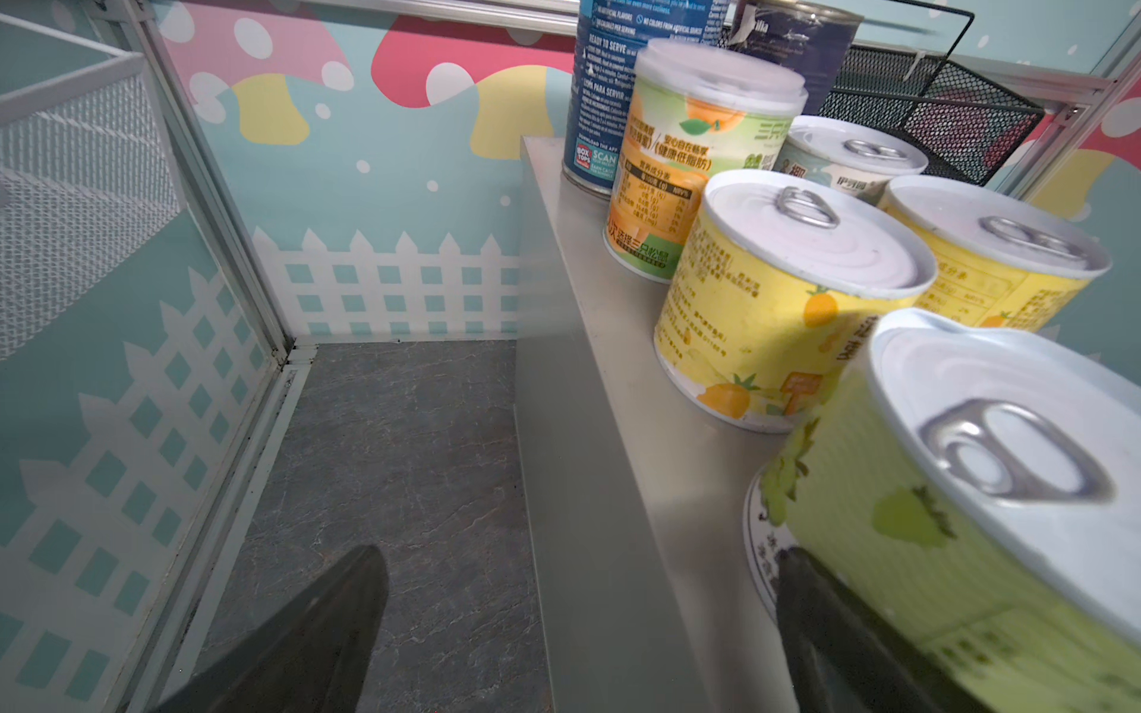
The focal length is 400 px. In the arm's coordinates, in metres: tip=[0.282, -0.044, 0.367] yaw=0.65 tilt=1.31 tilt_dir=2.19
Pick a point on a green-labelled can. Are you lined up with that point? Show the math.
Green-labelled can: at (963, 494)
Going straight down, the gripper lands: below the picture
Error right in the picture: about 0.058 m
Error up in the picture: about -0.004 m
Picture right, in the arm's axes = (cos(yaw), sin(yaw)) = (cos(0.65), sin(0.65)) = (0.796, 0.605)
Picture up, in the arm's axes = (-sin(yaw), cos(yaw)) = (-0.605, 0.796)
Move = error right * picture right + error up * picture up = 0.058 * (0.796, 0.605) + (-0.004) * (-0.605, 0.796) = (0.049, 0.032) m
Goal = tip + move = (0.282, -0.044) + (0.049, 0.032) = (0.331, -0.012) m
Distance to move = sqrt(0.049^2 + 0.032^2) = 0.059 m
Lined up (within 0.02 m)? 0.059 >= 0.02, so no
